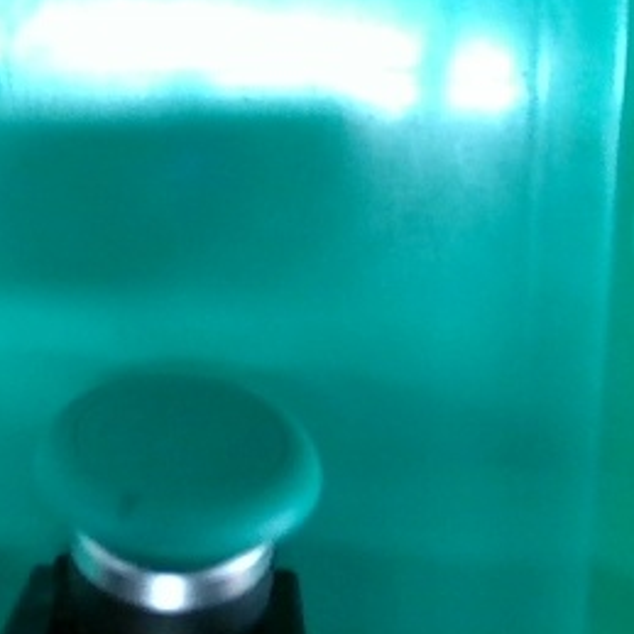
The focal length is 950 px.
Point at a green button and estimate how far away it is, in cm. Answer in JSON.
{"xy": [172, 466], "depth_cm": 13.1}
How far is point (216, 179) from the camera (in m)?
0.156
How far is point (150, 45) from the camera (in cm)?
15.3
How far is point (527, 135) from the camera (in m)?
0.155
